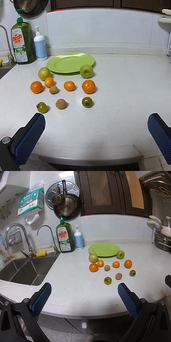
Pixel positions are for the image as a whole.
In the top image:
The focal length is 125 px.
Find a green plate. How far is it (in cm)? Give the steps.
Pixel: (71, 64)
Edge pixels: (46, 64), (95, 62)
Size in the image = √((95 - 46)² + (64 - 62)²) = 49 px
Actual size ≈ 22.1 cm
Distance from the camera = focal length · actual size / size in the image = 125 · 22.1 / 49 = 56.4 cm
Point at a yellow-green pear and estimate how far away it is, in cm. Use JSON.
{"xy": [44, 73], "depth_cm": 42.5}
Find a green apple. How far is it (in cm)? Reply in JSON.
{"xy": [86, 71], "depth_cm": 44.3}
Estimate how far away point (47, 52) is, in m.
0.679
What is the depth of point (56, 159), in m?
0.200
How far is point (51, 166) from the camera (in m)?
0.203
